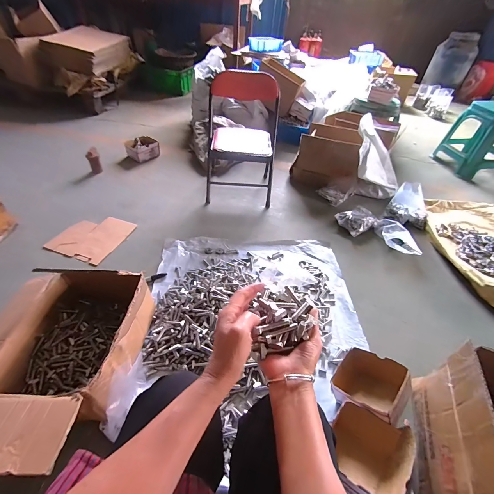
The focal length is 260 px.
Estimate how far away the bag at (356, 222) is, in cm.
124.9
